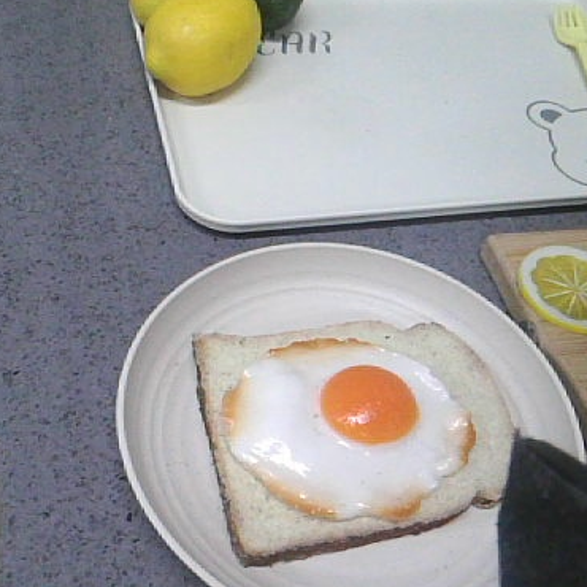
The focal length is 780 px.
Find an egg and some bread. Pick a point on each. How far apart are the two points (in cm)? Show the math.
Egg: at (345, 425), depth ≈ 32.4 cm
Bread: at (267, 529), depth ≈ 30.0 cm
Offset in the image plane ≈ 4.9 cm
Depth offset = 32.4 - 30.0 = 2.4 cm
Straight-line distance = √(offset in the image plane² + depth offset²) = √(4.9² + 2.4²) = 5.5 cm
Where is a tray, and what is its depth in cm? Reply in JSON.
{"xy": [419, 97], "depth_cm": 53.6}
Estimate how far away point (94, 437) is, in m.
0.339
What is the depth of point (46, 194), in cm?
43.7
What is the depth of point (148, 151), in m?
0.470
